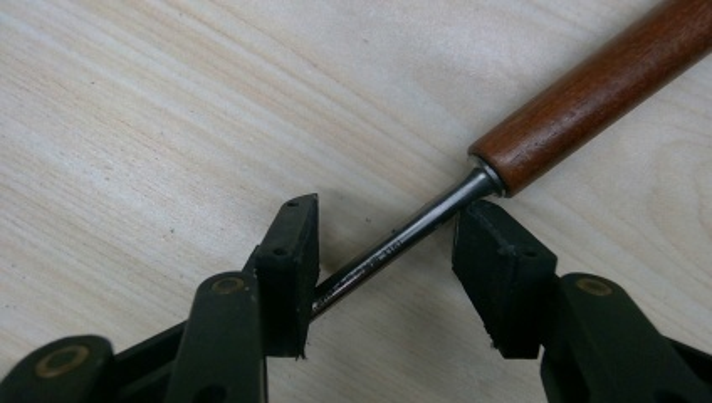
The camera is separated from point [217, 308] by 6 centimetres.
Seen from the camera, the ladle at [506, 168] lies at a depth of 9 centimetres.
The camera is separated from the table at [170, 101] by 11 centimetres.
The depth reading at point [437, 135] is 11 centimetres.
